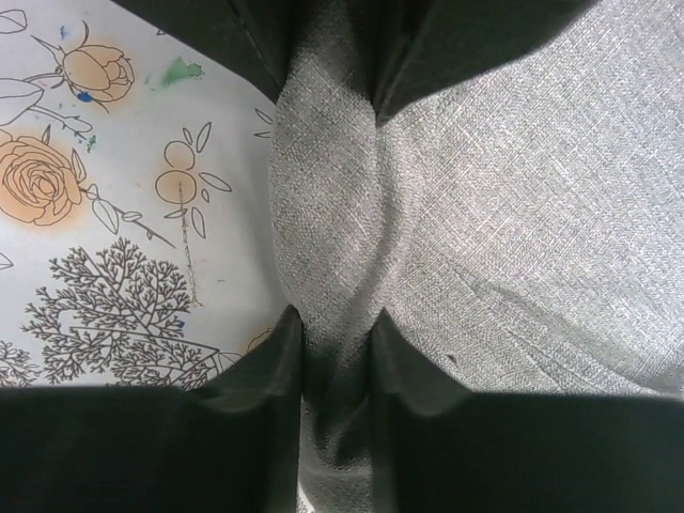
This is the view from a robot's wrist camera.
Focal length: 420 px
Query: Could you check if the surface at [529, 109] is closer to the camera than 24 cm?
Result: yes
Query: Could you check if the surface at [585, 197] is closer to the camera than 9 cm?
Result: no
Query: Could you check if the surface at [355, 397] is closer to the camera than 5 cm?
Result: no
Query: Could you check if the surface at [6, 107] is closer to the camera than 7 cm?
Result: no
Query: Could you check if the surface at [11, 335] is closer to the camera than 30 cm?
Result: yes
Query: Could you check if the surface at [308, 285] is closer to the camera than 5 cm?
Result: no
